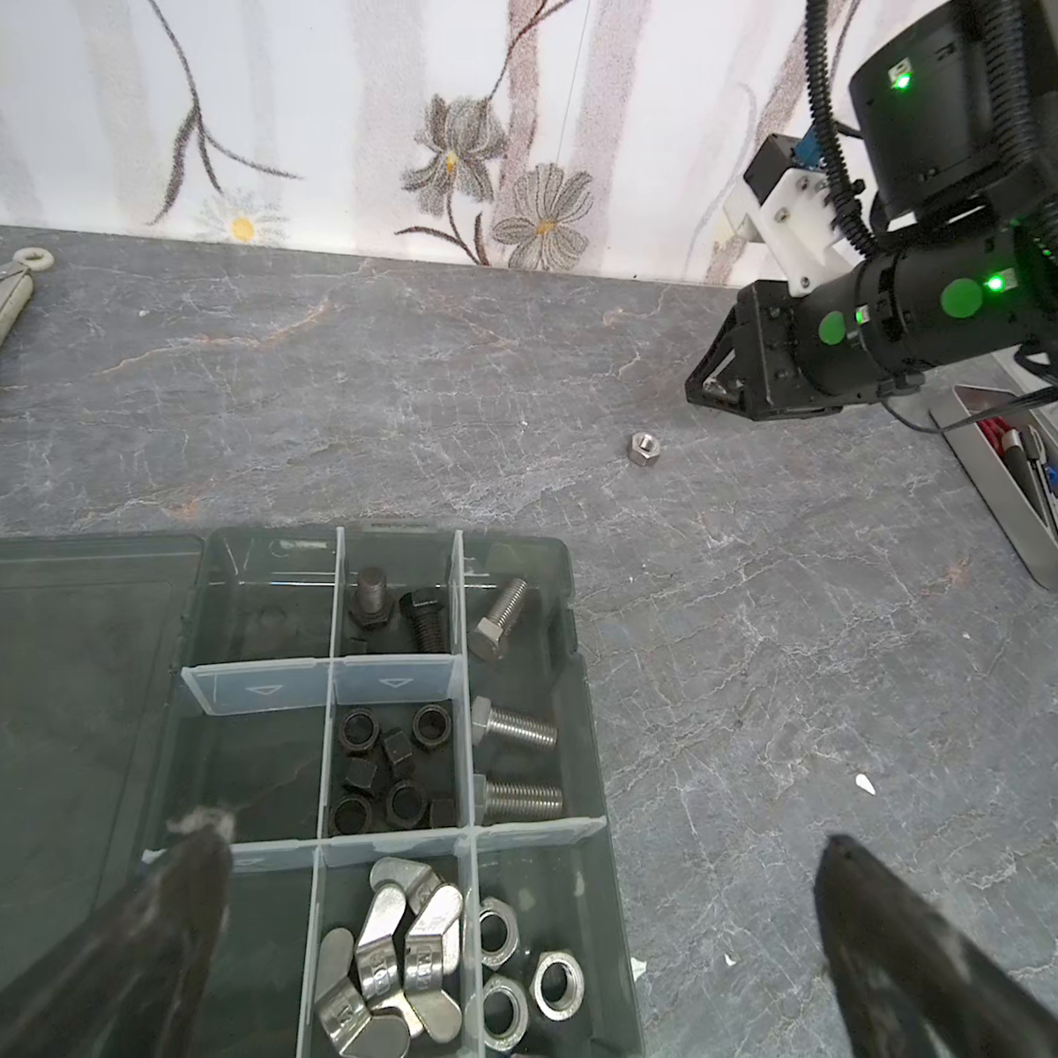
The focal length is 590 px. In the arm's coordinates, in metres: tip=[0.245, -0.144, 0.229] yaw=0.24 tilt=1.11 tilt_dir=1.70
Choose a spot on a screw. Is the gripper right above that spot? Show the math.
Screw: pixel (491, 721)
Going straight down, the gripper lands at: (410, 941)
Gap right in the picture ≈ 0.035 m
Gap up in the picture ≈ 0.091 m
Picture right, in the arm's axes = (cos(yaw), sin(yaw)) = (cos(0.24), sin(0.24)) = (0.971, 0.238)
Picture up, in the arm's axes = (-sin(yaw), cos(yaw)) = (-0.238, 0.971)
Move = gap right × picture right + gap up × picture up = 0.035 × (0.971, 0.238) + 0.091 × (-0.238, 0.971) = (0.012, 0.097) m
New position = tip + move = (0.245, -0.144) + (0.012, 0.097) = (0.257, -0.047) m
Length of the move = √(0.012² + 0.097²) = 0.098 m
Lined up (within 0.02 m)? 0.098 ≥ 0.02, so no
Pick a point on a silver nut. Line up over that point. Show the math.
Silver nut: pixel (644, 446)
Going straight down, the gripper lands at: (410, 941)
Gap right in the picture ≈ 0.159 m
Gap up in the picture ≈ 0.311 m
Picture right, in the arm's axes = (cos(yaw), sin(yaw)) = (cos(0.24), sin(0.24)) = (0.971, 0.238)
Picture up, in the arm's axes = (-sin(yaw), cos(yaw)) = (-0.238, 0.971)
Move = gap right × picture right + gap up × picture up = 0.159 × (0.971, 0.238) + 0.311 × (-0.238, 0.971) = (0.080, 0.340) m
New position = tip + move = (0.245, -0.144) + (0.080, 0.340) = (0.325, 0.196) m
Length of the move = √(0.080² + 0.340²) = 0.349 m
Lined up to begin with (within 0.02 m)? 0.349 ≥ 0.02, so no
